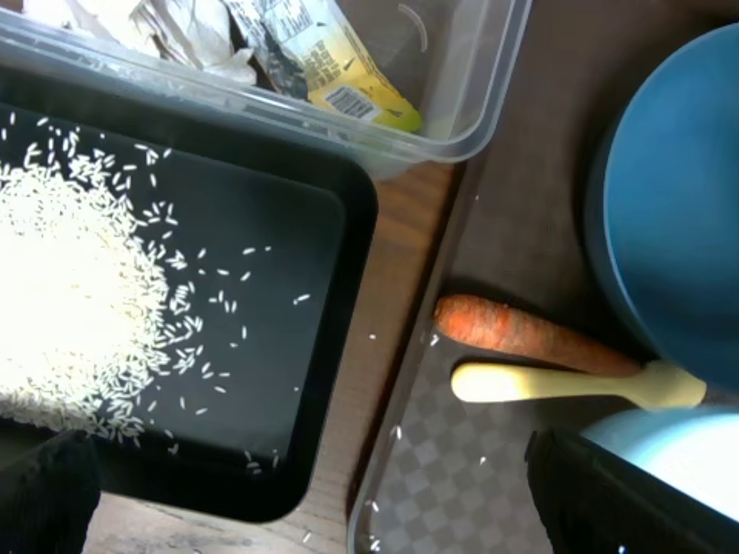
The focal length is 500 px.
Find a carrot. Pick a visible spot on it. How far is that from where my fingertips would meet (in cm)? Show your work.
Where the fingertips would meet: pixel (305, 454), depth ≈ 9.5 cm
Carrot: pixel (482, 323), depth ≈ 26.9 cm
Ahead = object depth − fingertip depth = 26.9 − 9.5 = 17.4 cm
Right of the fingertips ≈ 9.3 cm
Down from the fingertips ≈ -0.9 cm
Straight-line distance = √(ahead² + right² + down²) = √(17.4² + 9.3² + (-0.9)²) = 19.7 cm
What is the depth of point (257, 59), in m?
0.267
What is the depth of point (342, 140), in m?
0.217
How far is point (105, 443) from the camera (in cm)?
27.3
